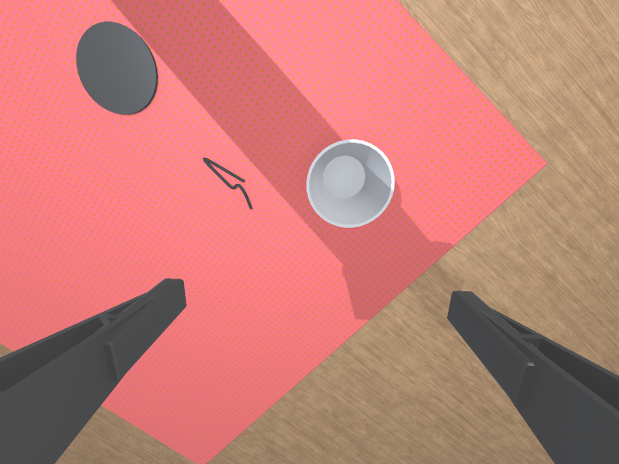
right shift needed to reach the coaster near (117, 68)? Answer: Nope.
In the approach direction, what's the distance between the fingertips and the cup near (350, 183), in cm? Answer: 26.6
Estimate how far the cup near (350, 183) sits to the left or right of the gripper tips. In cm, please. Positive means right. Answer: 4.2
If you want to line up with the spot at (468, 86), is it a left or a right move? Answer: right
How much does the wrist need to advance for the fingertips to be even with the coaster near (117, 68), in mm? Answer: 268
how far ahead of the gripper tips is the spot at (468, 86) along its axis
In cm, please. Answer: 26.5
